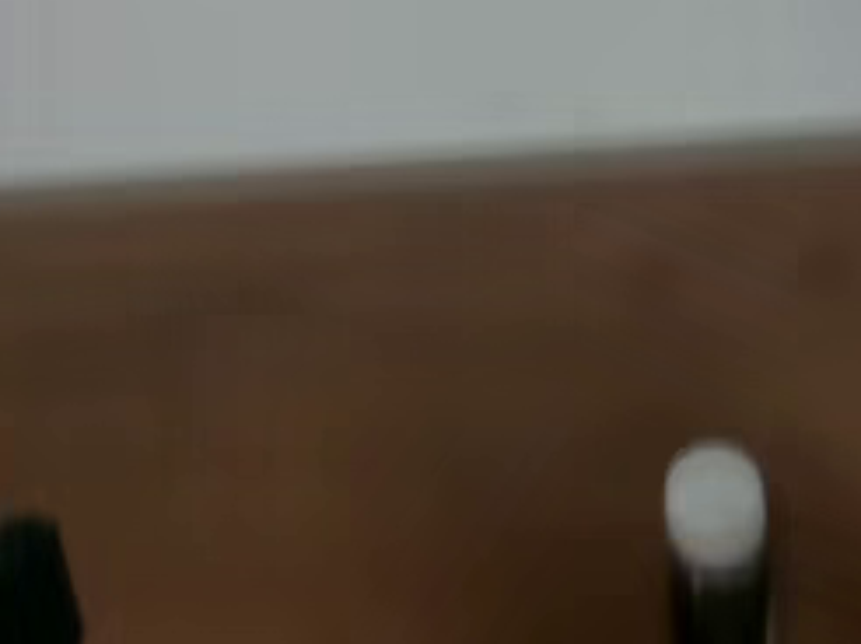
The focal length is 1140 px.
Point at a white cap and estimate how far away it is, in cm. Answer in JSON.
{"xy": [719, 498], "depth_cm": 34.1}
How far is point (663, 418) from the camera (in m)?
0.505
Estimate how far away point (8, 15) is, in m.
0.612
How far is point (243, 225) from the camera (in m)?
0.640
